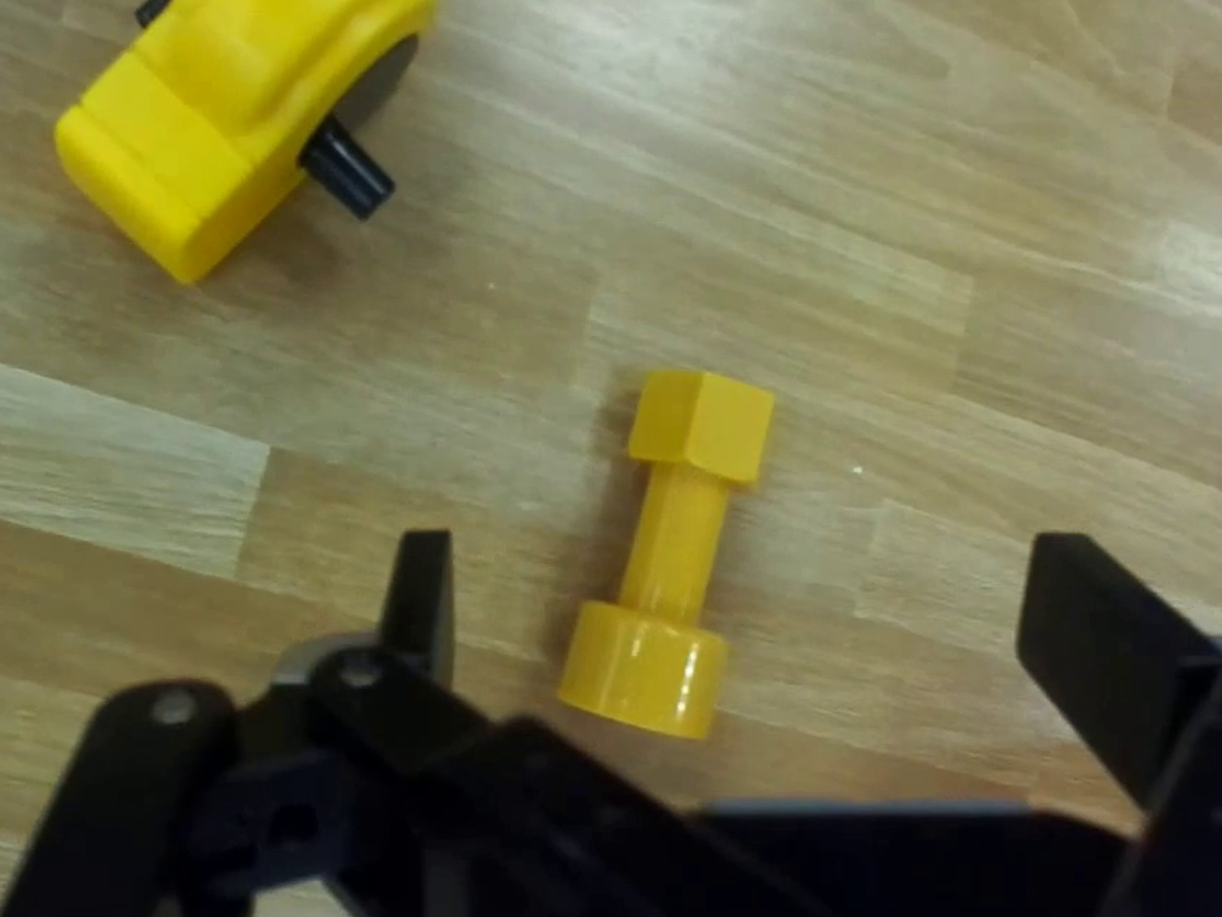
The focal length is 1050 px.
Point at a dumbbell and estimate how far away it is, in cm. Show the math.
Pixel: (679, 538)
Edge pixels: (629, 723), (724, 376)
Apparent size = √((724 - 629)² + (723 - 376)²) = 360 px
Real size ≈ 6.7 cm
Distance = focal length · real size / apparent size = 1050 · 6.7 / 360 = 19.5 cm
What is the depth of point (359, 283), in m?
0.208
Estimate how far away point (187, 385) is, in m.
0.200
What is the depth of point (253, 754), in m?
0.110
